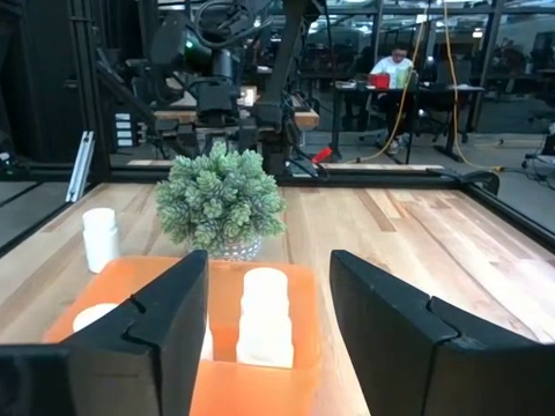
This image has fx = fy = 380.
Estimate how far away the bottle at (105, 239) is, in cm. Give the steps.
Physical size ≈ 3.7 cm
Opposite edges: (85, 242), (118, 238)
Apparent size = √((118 - 85)² + (242 - 238)²) = 33 px
Distance = focal length × physical size / apparent size = 380 × 3.7 / 33 = 42.6 cm
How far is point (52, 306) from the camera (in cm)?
39.0
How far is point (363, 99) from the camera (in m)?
3.67
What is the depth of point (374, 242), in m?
0.53
